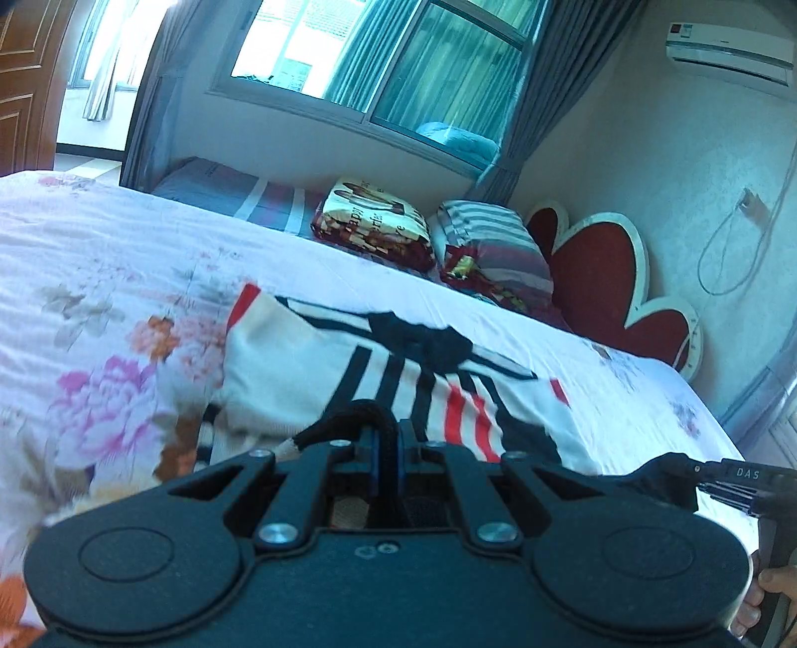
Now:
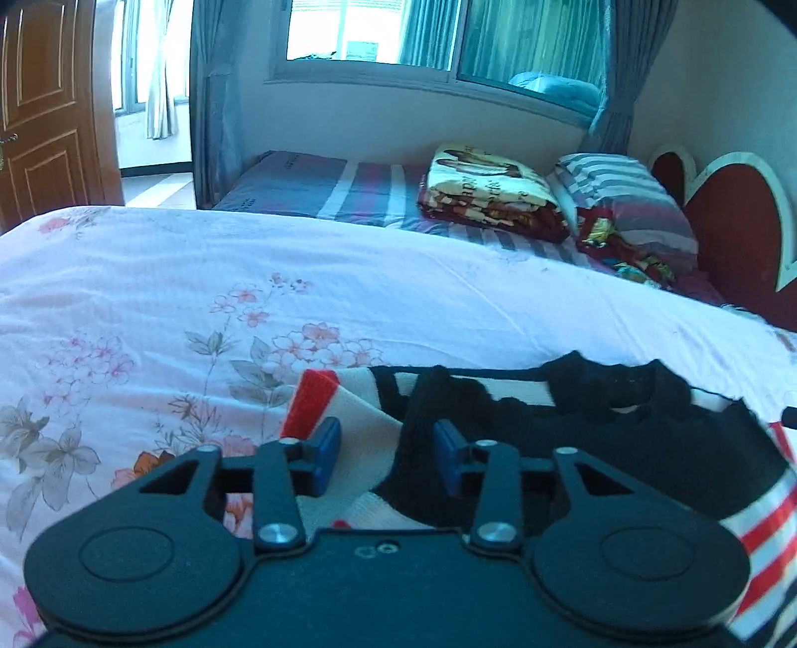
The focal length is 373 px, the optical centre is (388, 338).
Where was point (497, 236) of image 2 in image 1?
[372, 258]
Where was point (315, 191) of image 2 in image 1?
[228, 201]
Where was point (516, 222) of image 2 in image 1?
[390, 250]
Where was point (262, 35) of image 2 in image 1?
[217, 48]
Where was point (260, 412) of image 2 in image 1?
[217, 307]
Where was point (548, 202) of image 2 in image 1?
[421, 238]
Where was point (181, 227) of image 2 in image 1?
[155, 207]
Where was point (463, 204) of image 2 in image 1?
[349, 230]
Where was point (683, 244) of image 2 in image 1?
[539, 284]
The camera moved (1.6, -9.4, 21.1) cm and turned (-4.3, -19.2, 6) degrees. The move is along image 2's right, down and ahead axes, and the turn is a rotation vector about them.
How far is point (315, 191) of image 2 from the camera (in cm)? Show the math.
In image 1: (228, 201)
Lens distortion: too large to triangulate
Depth ≈ 119.7 cm
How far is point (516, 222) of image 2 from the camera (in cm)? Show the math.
In image 1: (390, 250)
Lens distortion: too large to triangulate
Depth ≈ 108.4 cm
